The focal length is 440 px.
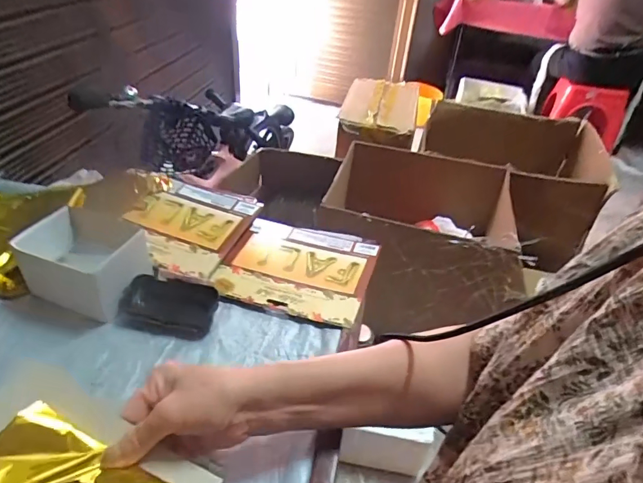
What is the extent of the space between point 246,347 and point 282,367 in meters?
0.14

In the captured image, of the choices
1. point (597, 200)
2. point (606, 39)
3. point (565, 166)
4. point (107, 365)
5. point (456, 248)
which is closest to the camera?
point (107, 365)

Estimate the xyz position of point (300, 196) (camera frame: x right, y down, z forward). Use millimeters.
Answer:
(-78, -159, 1603)

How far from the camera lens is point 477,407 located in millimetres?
355

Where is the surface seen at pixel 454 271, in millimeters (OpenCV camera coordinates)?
(295, 69, 997)

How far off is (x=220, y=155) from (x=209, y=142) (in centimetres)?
31.6

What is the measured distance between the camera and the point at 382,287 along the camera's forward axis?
3.518 ft

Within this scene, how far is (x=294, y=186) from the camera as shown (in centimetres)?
164.0

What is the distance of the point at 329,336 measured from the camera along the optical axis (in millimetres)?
496

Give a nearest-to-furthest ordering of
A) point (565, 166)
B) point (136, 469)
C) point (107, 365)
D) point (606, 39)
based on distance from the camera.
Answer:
point (136, 469) → point (107, 365) → point (565, 166) → point (606, 39)

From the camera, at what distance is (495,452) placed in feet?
0.87

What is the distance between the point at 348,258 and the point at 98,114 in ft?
2.54

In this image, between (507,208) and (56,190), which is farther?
(507,208)

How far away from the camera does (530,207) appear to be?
133.1 cm

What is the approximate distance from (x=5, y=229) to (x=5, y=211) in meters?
0.07

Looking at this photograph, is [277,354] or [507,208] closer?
[277,354]

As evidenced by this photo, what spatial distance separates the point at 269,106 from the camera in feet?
9.18

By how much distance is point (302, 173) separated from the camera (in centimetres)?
162.2

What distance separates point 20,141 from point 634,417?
127.1 centimetres

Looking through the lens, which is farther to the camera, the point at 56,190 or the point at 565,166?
the point at 565,166

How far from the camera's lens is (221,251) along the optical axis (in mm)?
584

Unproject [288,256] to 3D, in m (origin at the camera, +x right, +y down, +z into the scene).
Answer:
(-0.046, 0.022, 0.603)

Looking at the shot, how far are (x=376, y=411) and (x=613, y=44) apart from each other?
249.3 centimetres
